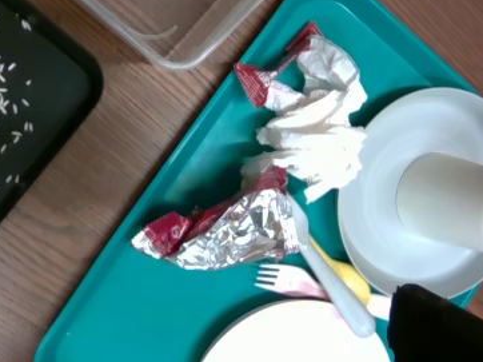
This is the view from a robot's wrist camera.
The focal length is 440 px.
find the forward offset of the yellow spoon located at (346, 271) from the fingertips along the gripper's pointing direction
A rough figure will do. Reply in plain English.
Still 21 cm.
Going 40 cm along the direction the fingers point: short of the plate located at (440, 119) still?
No
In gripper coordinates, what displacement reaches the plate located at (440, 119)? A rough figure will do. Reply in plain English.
The hand-frame displacement from the fingertips to the plate located at (440, 119) is 22 cm to the right, 7 cm down and 28 cm forward.
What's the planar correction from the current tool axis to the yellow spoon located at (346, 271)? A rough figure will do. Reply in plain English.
The gripper should go 13 cm to the right and 18 cm down.
